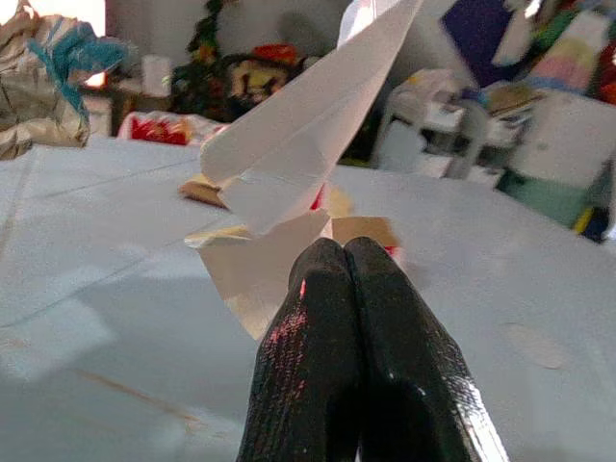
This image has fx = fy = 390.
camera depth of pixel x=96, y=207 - 324 mm
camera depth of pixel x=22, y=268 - 239 mm
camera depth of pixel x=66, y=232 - 282 mm
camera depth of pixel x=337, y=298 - 67 mm
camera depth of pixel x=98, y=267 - 256 mm
